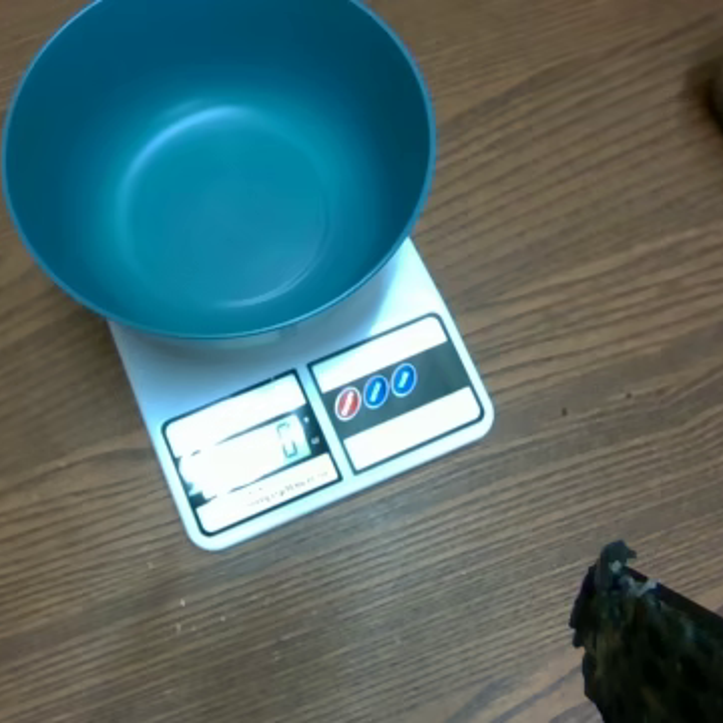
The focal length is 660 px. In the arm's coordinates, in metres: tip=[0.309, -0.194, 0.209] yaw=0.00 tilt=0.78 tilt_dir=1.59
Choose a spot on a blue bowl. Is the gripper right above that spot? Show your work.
Blue bowl: pixel (219, 133)
Where the gripper would land: (281, 587)
Offset right in the image: about -0.032 m
Offset up in the image: about 0.208 m
Image right, in the arm's axes = (cos(yaw), sin(yaw)) = (cos(0.00), sin(0.00)) = (1.000, 0.000)
Image up, in the arm's axes = (-sin(yaw), cos(yaw)) = (0.000, 1.000)
Move = offset right * image right + offset up * image up = -0.032 * (1.000, 0.000) + 0.208 * (0.000, 1.000) = (-0.032, 0.208) m
Target = tip + move = (0.309, -0.194) + (-0.032, 0.208) = (0.277, 0.014) m
Distance to move = sqrt((-0.032)^2 + 0.208^2) = 0.210 m
Lined up (within 0.02 m)? 0.210 >= 0.02, so no
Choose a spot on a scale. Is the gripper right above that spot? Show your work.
Scale: pixel (296, 412)
Where the gripper would land: (281, 587)
Offset right in the image: about 0.006 m
Offset up in the image: about 0.076 m
Image right, in the arm's axes = (cos(yaw), sin(yaw)) = (cos(0.00), sin(0.00)) = (1.000, 0.000)
Image up, in the arm's axes = (-sin(yaw), cos(yaw)) = (0.000, 1.000)
Move = offset right * image right + offset up * image up = 0.006 * (1.000, 0.000) + 0.076 * (0.000, 1.000) = (0.006, 0.076) m
Target = tip + move = (0.309, -0.194) + (0.006, 0.076) = (0.315, -0.118) m
Distance to move = sqrt(0.006^2 + 0.076^2) = 0.076 m
Lined up (within 0.02 m)? 0.076 >= 0.02, so no
